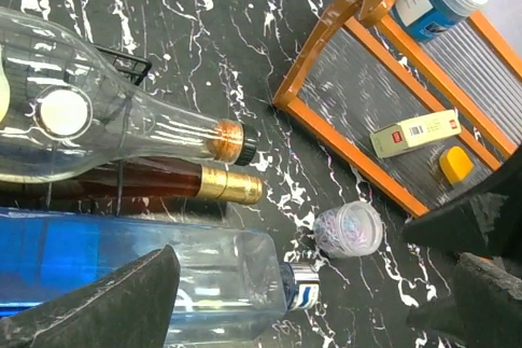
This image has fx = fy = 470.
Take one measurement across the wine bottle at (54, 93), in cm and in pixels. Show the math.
Physical size ≈ 8.4 cm
Edges: (31, 183), (71, 33)
Size in the image = √((71 - 31)² + (183 - 33)²) = 155 px
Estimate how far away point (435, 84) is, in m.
0.472
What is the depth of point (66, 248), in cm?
23.7
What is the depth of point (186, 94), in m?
0.480
